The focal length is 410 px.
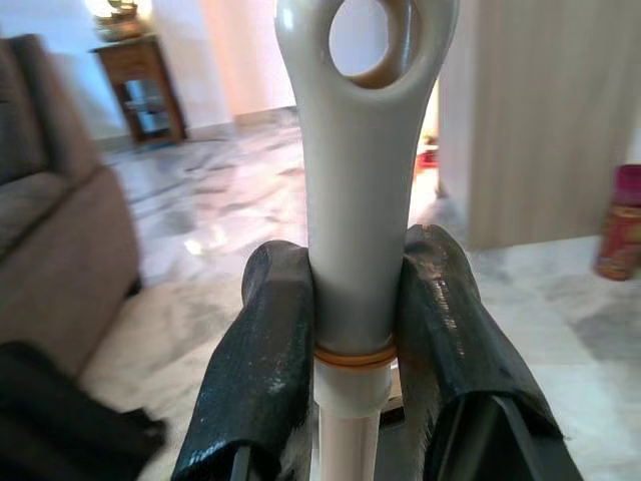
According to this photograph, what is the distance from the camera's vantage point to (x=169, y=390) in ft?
3.423

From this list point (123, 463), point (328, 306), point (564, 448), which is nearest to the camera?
point (564, 448)

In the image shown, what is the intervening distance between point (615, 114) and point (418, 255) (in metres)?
1.271

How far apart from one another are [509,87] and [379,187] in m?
1.123

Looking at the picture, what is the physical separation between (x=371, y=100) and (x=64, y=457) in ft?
3.380

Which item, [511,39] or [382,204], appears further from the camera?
[511,39]

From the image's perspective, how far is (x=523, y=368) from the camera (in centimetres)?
6.8

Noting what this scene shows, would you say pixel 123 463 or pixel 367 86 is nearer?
pixel 367 86

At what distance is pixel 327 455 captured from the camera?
0.126 metres

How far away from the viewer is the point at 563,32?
95.5 cm

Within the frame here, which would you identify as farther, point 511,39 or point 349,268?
point 511,39

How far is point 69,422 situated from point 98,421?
5.3cm

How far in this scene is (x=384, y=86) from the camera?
0.066 meters

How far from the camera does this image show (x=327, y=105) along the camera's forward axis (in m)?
0.065

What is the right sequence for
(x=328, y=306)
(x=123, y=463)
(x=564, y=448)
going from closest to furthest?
1. (x=564, y=448)
2. (x=328, y=306)
3. (x=123, y=463)

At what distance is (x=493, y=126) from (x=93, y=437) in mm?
1196

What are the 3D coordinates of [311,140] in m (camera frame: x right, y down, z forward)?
(-0.002, -0.017, 0.073)

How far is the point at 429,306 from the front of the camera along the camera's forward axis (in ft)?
0.236

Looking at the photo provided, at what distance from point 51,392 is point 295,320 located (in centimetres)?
100.0

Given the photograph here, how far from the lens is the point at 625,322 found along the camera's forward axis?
98.9 cm

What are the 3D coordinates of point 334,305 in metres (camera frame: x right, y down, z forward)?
(0.002, 0.014, 0.084)

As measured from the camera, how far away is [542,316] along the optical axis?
3.419 feet

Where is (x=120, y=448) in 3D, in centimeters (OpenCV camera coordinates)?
(-43.2, 45.2, 87.2)
